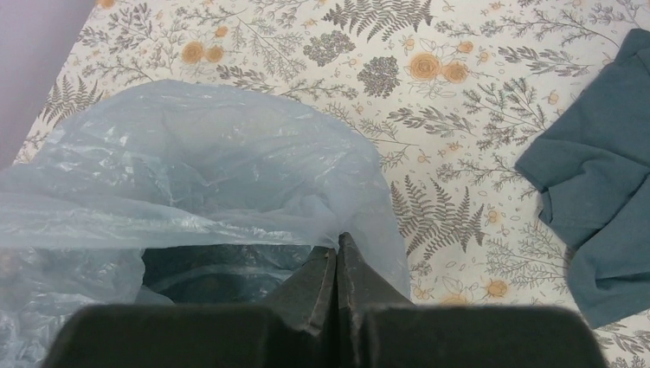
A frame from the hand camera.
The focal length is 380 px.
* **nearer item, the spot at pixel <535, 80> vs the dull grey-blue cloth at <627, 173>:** dull grey-blue cloth at <627, 173>
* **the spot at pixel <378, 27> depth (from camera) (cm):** 52.4
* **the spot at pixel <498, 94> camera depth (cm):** 45.7
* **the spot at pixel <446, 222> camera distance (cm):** 43.6
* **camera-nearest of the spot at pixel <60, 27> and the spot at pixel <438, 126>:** spot at pixel <438, 126>
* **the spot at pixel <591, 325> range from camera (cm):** 36.9
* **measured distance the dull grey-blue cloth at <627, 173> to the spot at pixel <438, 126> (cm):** 20.2
